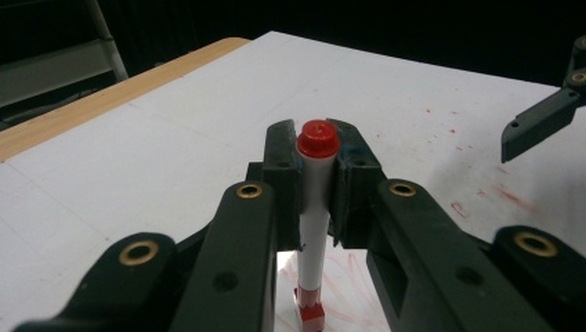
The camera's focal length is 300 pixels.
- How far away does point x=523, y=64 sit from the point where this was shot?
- 507 millimetres
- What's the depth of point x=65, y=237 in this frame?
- 200 millimetres
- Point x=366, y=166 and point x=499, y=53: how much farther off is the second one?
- 441 millimetres
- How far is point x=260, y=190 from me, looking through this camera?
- 77 millimetres
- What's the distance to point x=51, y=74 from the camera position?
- 1296 millimetres
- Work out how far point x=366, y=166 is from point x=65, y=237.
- 215 millimetres
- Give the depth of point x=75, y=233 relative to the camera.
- 203 millimetres
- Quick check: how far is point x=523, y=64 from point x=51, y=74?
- 1661 millimetres
